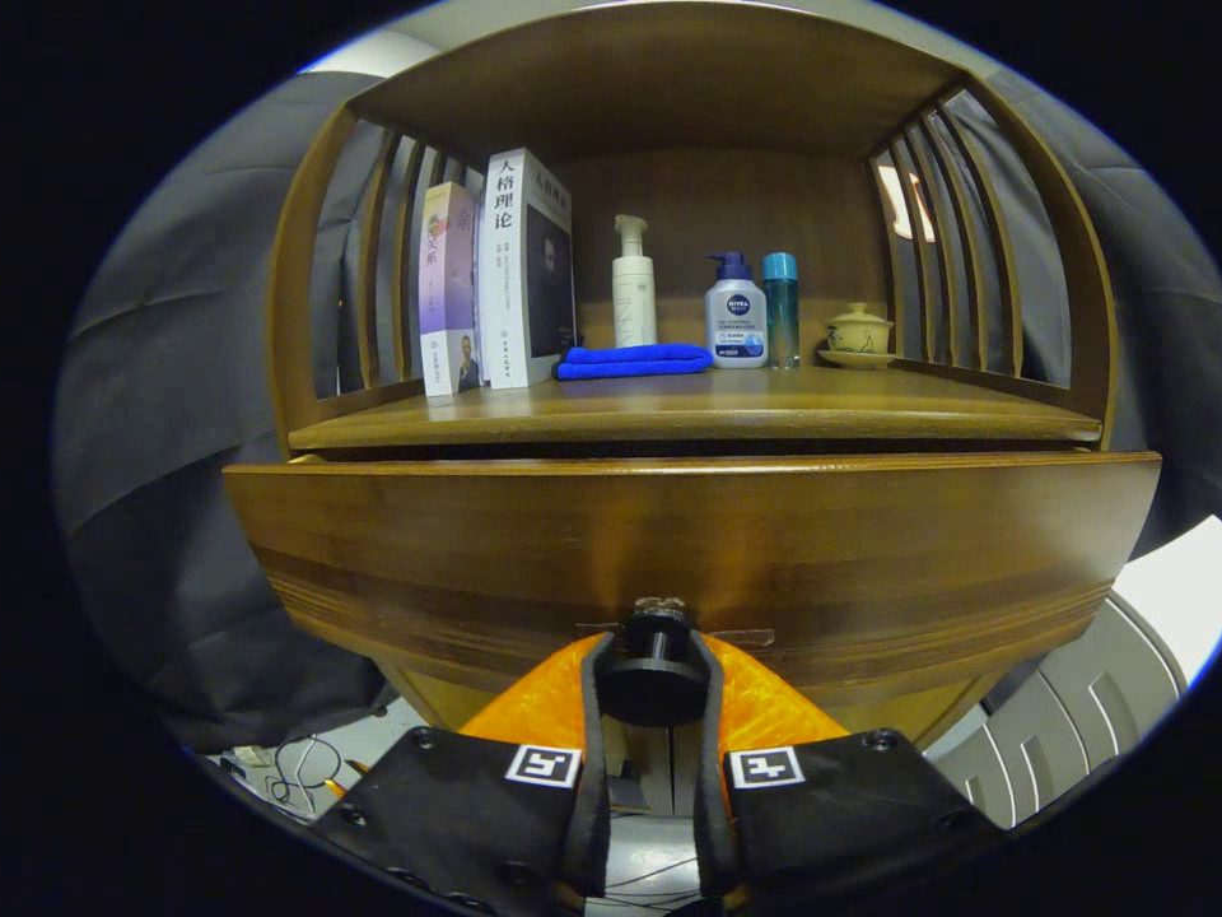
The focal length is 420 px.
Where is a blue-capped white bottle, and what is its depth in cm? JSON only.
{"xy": [735, 301], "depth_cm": 37.3}
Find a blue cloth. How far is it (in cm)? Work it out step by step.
Position in the image: (656, 358)
Endpoints: (556, 365), (711, 357)
Size in pixels = √((711 - 556)² + (365 - 357)²) = 155 px
Actual size ≈ 13.7 cm
Depth = focal length × actual size / size in pixels = 420 × 13.7 / 155 = 37.1 cm
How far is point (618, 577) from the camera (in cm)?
14.5
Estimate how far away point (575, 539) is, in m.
0.14
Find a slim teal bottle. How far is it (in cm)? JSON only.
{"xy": [780, 282], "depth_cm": 37.0}
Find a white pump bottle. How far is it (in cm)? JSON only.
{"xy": [633, 265], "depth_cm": 37.2}
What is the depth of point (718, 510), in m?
0.13
